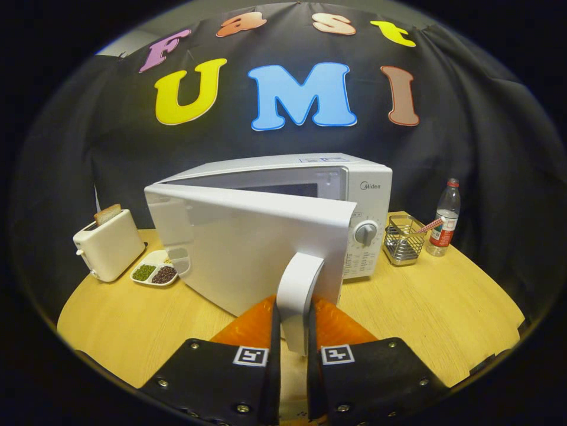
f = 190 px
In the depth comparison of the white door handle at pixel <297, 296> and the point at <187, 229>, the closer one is the white door handle at pixel <297, 296>.
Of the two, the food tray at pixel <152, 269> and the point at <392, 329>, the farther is the food tray at pixel <152, 269>.
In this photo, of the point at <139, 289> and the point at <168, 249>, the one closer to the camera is the point at <168, 249>.
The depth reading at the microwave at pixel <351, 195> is 10 in.
